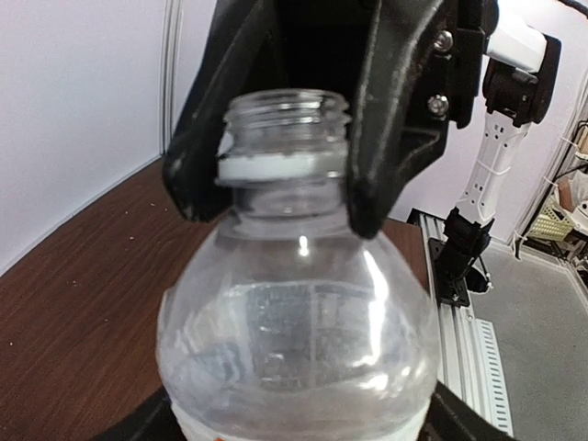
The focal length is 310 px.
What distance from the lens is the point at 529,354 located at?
42.6 centimetres

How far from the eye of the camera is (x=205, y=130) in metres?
0.061

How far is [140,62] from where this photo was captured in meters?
0.594

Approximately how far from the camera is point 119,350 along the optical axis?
1.068 feet

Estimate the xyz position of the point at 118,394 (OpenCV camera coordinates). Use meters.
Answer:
(-0.211, 0.191, 0.280)

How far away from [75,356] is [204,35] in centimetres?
73.2

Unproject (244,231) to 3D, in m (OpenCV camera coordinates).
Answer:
(-0.012, 0.000, 0.062)

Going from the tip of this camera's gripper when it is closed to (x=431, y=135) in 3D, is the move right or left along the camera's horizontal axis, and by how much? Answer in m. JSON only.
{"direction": "right", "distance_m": 0.040}

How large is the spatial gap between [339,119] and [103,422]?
37.6cm

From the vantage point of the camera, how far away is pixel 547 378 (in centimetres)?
38.2

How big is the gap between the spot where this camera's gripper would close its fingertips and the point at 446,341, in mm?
430

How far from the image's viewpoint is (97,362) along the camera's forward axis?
30.3cm

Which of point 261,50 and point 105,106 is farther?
point 105,106

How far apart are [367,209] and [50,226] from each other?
65.8 cm

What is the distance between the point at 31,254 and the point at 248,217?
57.5 cm

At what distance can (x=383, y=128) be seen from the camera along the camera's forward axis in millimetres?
48

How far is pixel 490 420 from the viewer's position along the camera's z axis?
0.320 m

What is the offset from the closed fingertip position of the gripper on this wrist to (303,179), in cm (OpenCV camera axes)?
(-0.1, -6.3, -3.4)

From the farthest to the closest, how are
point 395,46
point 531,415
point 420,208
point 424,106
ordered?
point 420,208 > point 531,415 > point 424,106 > point 395,46

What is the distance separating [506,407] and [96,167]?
34.95 inches

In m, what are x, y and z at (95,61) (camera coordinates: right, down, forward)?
(-0.414, -0.337, 0.461)

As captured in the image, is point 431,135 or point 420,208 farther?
point 420,208

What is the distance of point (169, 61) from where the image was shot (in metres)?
0.675

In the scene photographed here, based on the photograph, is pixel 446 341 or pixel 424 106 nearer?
pixel 424 106

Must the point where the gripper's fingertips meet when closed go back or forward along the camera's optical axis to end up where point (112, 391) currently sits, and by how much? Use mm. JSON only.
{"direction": "forward", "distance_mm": 186}

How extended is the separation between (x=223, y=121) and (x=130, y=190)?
66.3 cm

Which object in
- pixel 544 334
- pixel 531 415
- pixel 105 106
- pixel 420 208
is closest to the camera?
pixel 531 415
